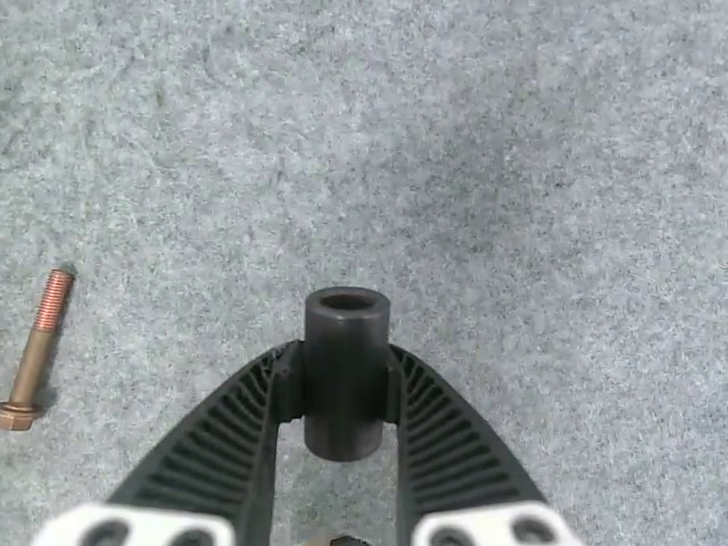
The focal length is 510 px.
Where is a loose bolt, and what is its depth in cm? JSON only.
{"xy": [38, 353], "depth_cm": 24.1}
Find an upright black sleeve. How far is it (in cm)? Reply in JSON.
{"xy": [346, 370], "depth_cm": 12.1}
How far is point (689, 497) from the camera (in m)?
0.264
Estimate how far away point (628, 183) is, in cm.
27.3
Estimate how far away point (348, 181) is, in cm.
26.3
